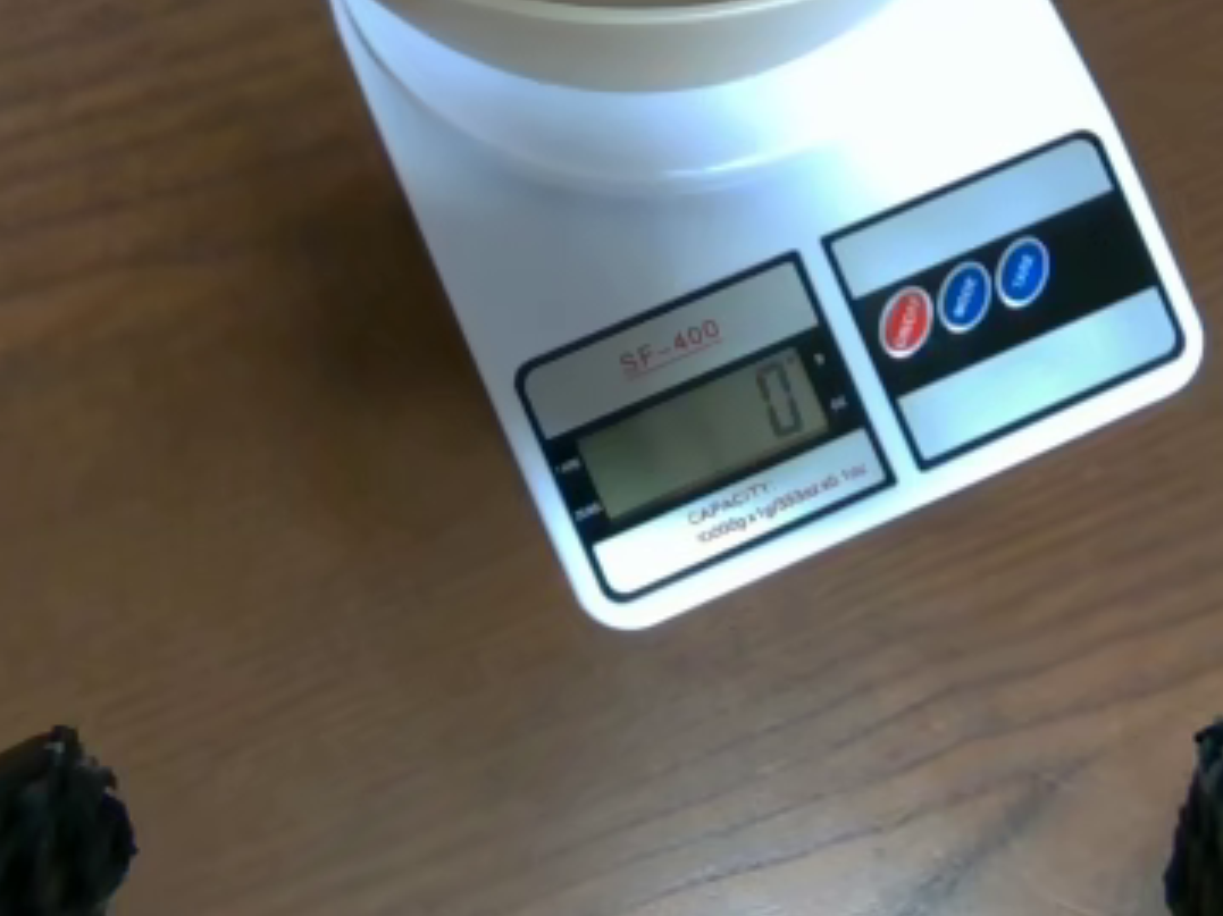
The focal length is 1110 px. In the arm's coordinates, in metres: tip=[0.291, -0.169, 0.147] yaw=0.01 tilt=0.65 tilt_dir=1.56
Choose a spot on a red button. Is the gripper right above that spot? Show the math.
Red button: at (907, 318)
Going straight down, the gripper lands at: (639, 709)
Gap right in the picture: about 0.058 m
Gap up in the picture: about 0.084 m
Picture right, in the arm's axes = (cos(yaw), sin(yaw)) = (cos(0.01), sin(0.01)) = (1.000, 0.010)
Picture up, in the arm's axes = (-sin(yaw), cos(yaw)) = (-0.010, 1.000)
Move = gap right * picture right + gap up * picture up = 0.058 * (1.000, 0.010) + 0.084 * (-0.010, 1.000) = (0.057, 0.085) m
Target = tip + move = (0.291, -0.169) + (0.057, 0.085) = (0.348, -0.084) m
Length of the move = sqrt(0.057^2 + 0.085^2) = 0.102 m
Lined up (within 0.02 m)? 0.102 >= 0.02, so no
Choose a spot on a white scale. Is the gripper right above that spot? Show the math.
White scale: at (819, 287)
Going straight down, the gripper lands at: (639, 709)
Gap right in the picture: about 0.038 m
Gap up in the picture: about 0.091 m
Picture right, in the arm's axes = (cos(yaw), sin(yaw)) = (cos(0.01), sin(0.01)) = (1.000, 0.010)
Picture up, in the arm's axes = (-sin(yaw), cos(yaw)) = (-0.010, 1.000)
Move = gap right * picture right + gap up * picture up = 0.038 * (1.000, 0.010) + 0.091 * (-0.010, 1.000) = (0.037, 0.091) m
Target = tip + move = (0.291, -0.169) + (0.037, 0.091) = (0.328, -0.078) m
Length of the move = sqrt(0.037^2 + 0.091^2) = 0.098 m
Lined up (within 0.02 m)? 0.098 >= 0.02, so no
